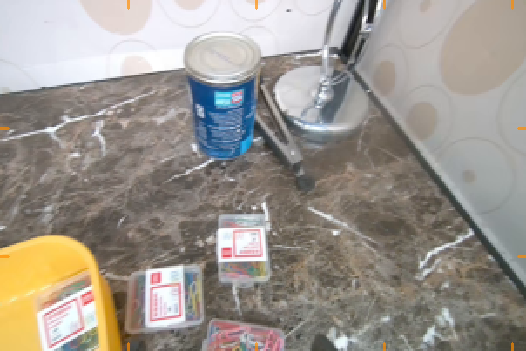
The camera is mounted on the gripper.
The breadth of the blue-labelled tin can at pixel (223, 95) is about 7.4 centimeters.
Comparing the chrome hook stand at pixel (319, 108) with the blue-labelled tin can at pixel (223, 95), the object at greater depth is the chrome hook stand.
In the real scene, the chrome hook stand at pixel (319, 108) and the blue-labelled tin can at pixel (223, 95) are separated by 17.7 centimeters, point to point.
